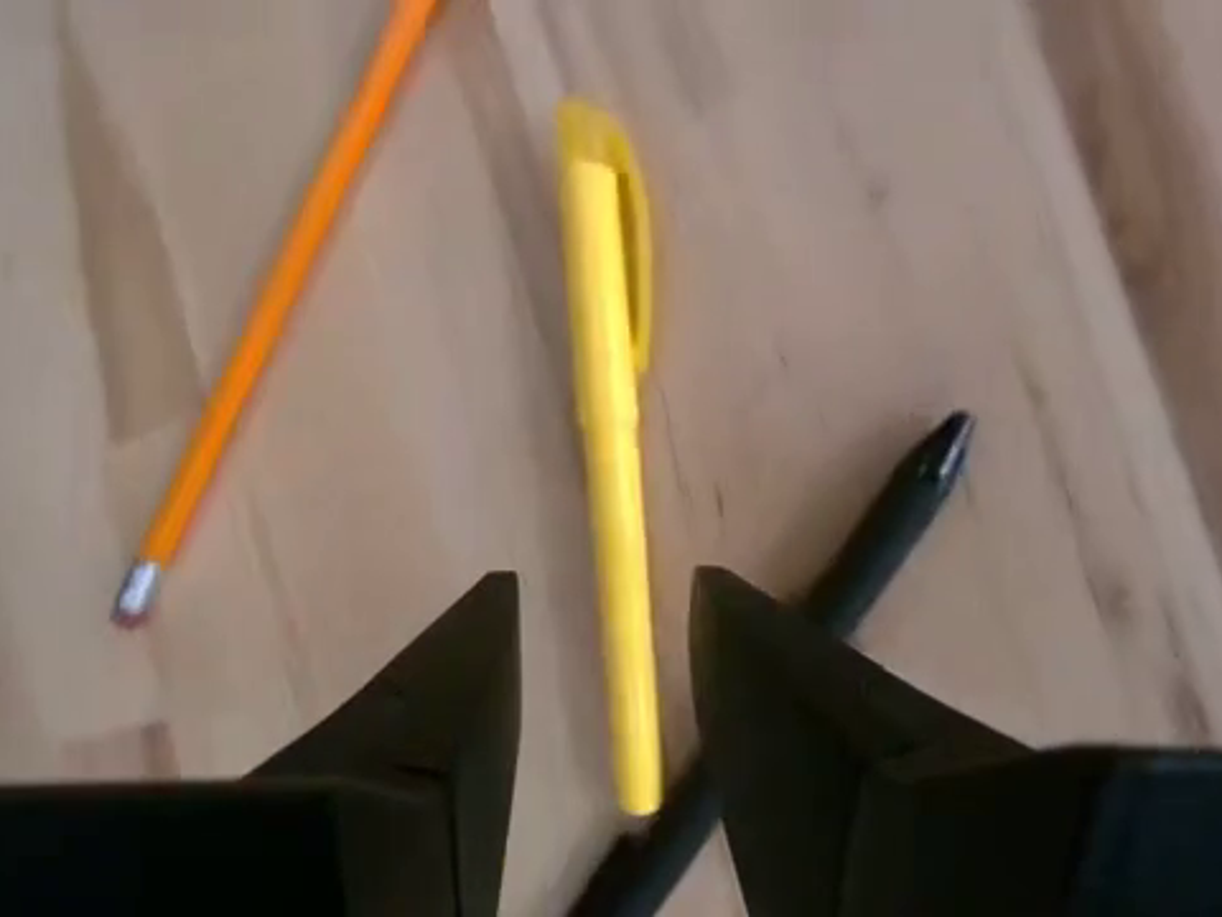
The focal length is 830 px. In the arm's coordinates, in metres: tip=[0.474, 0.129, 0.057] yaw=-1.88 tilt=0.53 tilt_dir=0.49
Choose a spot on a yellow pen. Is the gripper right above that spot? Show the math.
Yellow pen: at (609, 559)
Where the gripper would land: (686, 556)
Offset right in the image ≈ -0.014 m
Offset up in the image ≈ 0.000 m
Image right, in the arm's axes = (cos(yaw), sin(yaw)) = (cos(-1.88), sin(-1.88)) = (-0.304, -0.953)
Image up, in the arm's axes = (-sin(yaw), cos(yaw)) = (0.953, -0.304)
Move = offset right · image right + offset up · image up = -0.014 · (-0.304, -0.953) + 0.000 · (0.953, -0.304) = (0.004, 0.013) m
Target = tip + move = (0.474, 0.129) + (0.004, 0.013) = (0.478, 0.142) m
Distance to move = √(0.004² + 0.013²) = 0.014 m
Lined up (within 0.02 m)? 0.014 < 0.02, so yes
